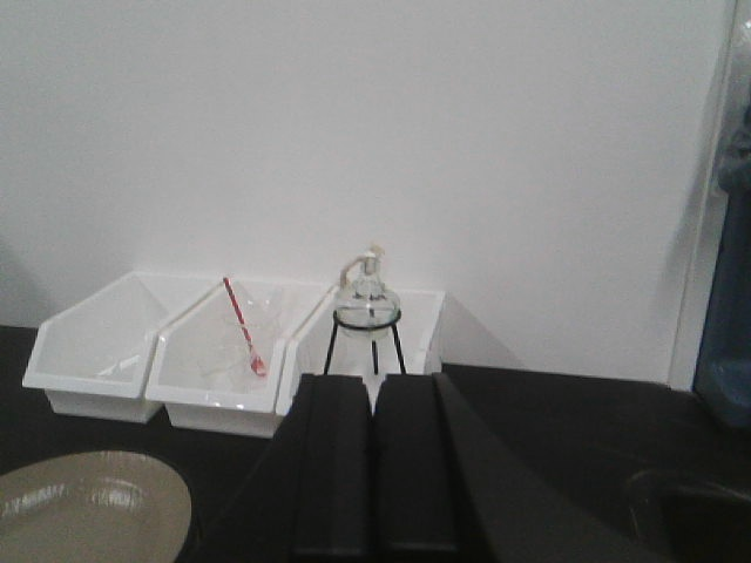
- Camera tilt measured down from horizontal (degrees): 23 degrees
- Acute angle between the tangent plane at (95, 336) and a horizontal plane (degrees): 85 degrees
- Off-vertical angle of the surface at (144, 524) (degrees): 61 degrees
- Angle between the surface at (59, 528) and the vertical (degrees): 85 degrees
